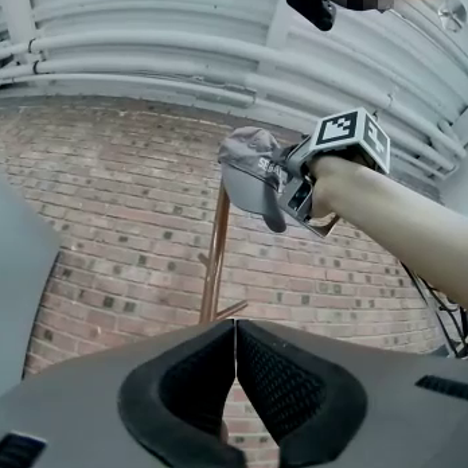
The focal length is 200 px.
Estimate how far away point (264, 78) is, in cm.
101.2
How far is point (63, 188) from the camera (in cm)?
77.5
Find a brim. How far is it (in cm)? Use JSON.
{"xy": [250, 194], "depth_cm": 34.7}
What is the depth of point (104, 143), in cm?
94.1
